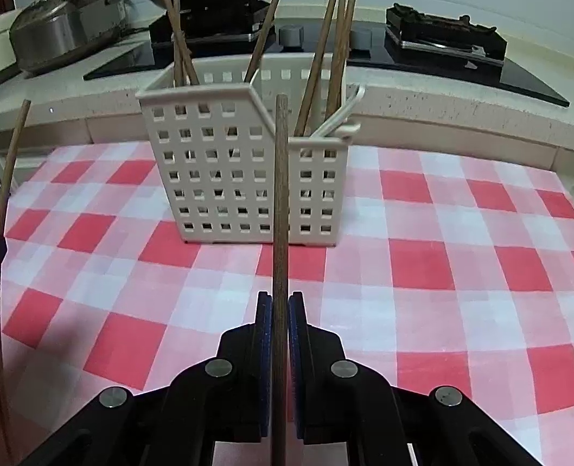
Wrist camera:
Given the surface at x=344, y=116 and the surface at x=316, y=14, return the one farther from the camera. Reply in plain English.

I'd go with the surface at x=316, y=14.

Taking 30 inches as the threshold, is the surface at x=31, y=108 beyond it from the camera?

no

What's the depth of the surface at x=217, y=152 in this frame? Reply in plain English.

9.1 inches.

